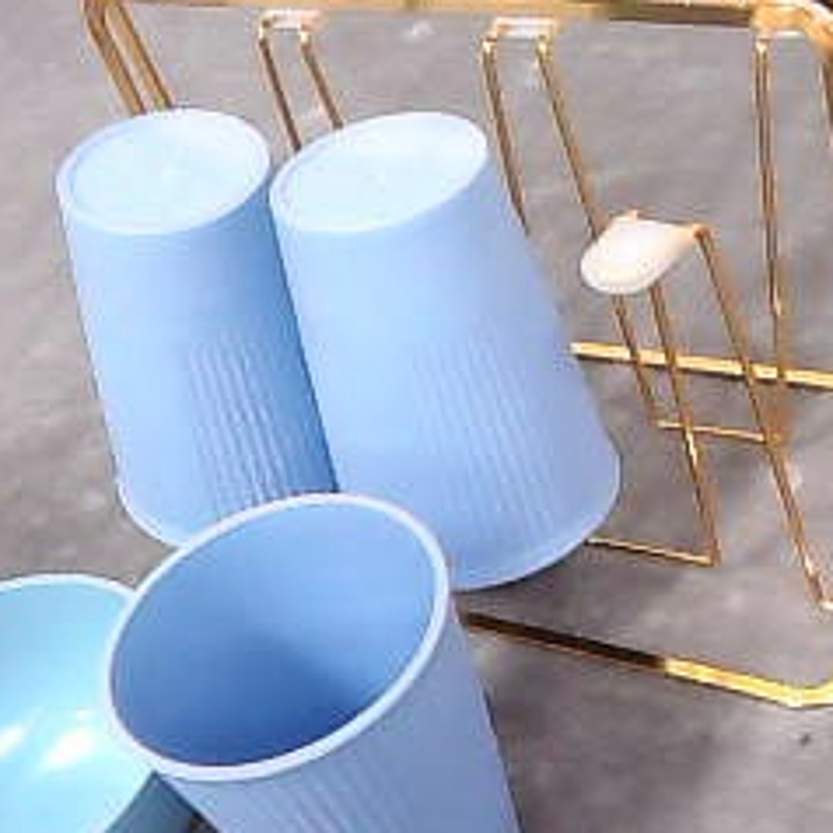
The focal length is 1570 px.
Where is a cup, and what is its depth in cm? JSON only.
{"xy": [288, 666], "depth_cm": 39.0}
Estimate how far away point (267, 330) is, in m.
0.42
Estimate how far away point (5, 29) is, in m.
0.85
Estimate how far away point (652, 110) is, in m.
0.65
